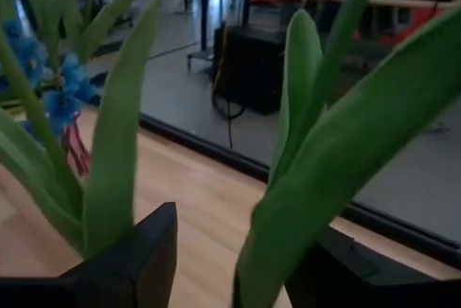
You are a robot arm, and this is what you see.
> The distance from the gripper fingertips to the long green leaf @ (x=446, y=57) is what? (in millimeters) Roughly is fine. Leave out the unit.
74
